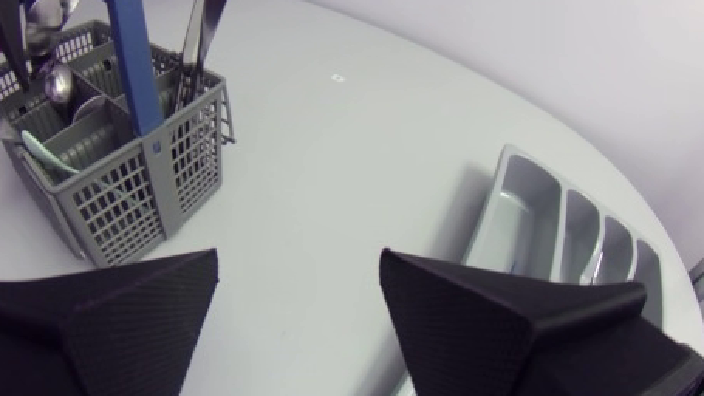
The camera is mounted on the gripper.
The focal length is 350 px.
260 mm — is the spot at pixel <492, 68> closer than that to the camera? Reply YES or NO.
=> NO
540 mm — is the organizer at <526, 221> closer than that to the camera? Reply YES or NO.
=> YES
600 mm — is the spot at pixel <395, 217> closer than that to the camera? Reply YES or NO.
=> YES
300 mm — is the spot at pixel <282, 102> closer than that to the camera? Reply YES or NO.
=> NO
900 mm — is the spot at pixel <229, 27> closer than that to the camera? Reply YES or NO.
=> YES
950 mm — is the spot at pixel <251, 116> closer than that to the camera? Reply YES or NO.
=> YES
